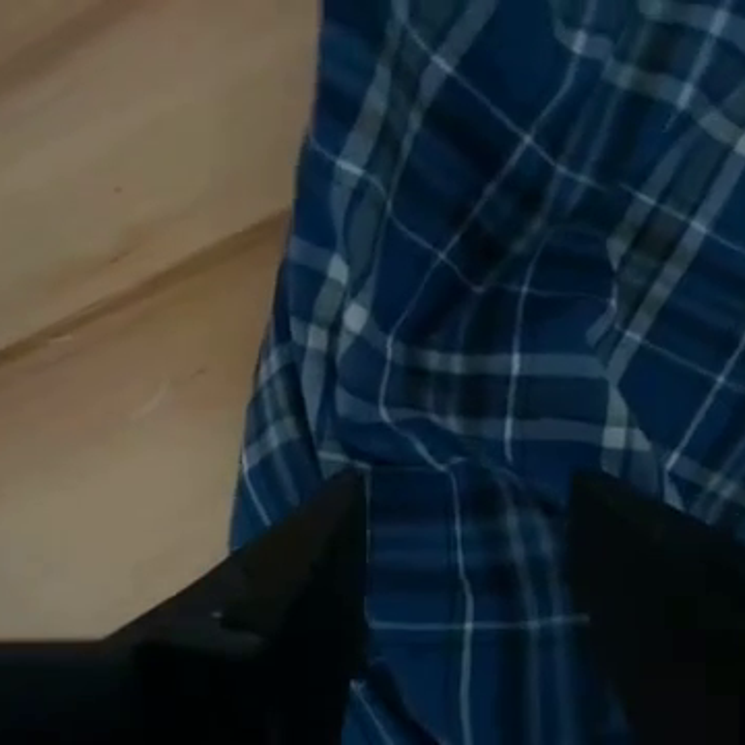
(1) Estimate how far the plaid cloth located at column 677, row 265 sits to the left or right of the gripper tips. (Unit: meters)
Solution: Right 0.070 meters
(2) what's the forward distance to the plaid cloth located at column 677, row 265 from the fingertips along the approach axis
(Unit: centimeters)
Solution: ~10.7 centimeters
